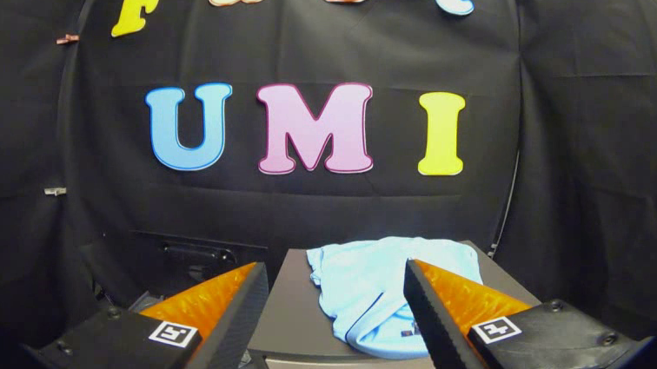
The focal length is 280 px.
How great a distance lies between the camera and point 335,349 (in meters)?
0.280

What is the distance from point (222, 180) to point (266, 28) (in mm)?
571

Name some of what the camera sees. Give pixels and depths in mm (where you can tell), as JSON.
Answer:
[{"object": "black cloth wall", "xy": [607, 151]}, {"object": "small square black-and-white marker", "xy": [173, 332], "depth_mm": 70}, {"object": "thin cable", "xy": [505, 216]}, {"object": "clothes", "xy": [368, 295], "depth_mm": 350}]

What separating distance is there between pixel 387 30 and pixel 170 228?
1039 mm

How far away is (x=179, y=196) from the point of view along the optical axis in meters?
0.844

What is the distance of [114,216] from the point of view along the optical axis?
0.855 meters

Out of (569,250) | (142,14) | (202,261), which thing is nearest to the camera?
(202,261)

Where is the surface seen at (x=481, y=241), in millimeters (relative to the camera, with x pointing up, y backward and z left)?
(-263, -932, -559)

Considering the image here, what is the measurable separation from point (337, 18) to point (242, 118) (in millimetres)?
474

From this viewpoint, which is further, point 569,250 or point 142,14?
point 142,14

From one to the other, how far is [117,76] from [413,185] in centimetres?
114.1

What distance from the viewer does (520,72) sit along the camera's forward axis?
748 millimetres

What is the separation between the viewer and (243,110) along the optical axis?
0.810 m

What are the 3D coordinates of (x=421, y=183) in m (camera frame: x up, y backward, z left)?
(-0.002, -0.862, -0.292)

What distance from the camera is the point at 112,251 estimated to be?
89.1 centimetres

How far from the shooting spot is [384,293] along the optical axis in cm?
34.6

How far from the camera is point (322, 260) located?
0.470 metres

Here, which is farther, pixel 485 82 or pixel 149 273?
pixel 485 82
